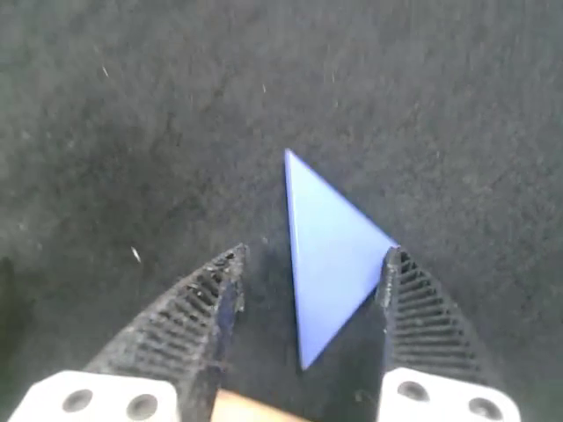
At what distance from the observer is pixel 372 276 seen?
136 millimetres

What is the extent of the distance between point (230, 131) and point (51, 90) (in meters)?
0.06

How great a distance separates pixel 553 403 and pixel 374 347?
6.7cm

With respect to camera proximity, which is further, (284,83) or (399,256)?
(284,83)

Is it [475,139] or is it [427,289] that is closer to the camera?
[427,289]

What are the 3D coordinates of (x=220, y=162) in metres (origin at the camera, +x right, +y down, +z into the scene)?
(-0.019, -0.015, 0.136)

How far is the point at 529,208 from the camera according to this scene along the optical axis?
0.462 ft

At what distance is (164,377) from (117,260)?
6.1cm

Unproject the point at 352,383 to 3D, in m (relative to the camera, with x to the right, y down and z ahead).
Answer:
(0.025, 0.060, 0.134)

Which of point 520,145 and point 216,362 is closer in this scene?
point 216,362

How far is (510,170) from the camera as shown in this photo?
0.463 feet

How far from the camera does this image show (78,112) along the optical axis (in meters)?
0.13

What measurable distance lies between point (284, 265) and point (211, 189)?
36 mm

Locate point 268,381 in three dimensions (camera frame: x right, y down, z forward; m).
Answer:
(-0.003, 0.058, 0.132)

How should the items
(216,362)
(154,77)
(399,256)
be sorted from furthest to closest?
(154,77) → (399,256) → (216,362)

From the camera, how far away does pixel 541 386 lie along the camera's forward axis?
13.8cm

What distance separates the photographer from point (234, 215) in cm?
13.4

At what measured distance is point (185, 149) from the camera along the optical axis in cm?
13.6

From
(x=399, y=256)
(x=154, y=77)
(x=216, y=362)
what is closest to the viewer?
(x=216, y=362)

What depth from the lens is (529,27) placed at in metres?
0.14

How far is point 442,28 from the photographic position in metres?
0.14

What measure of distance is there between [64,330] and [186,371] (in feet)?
0.23

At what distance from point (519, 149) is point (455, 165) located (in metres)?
0.02
